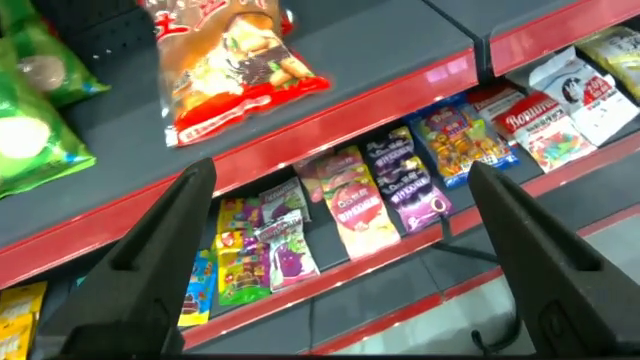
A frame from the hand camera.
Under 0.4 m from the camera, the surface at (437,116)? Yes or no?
no
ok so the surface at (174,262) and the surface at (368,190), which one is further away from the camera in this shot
It's the surface at (368,190).
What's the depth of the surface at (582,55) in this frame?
Roughly 0.830 m from the viewpoint.
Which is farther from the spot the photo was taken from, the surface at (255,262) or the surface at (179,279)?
The surface at (255,262).
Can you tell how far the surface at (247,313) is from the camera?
Maybe 0.676 m.
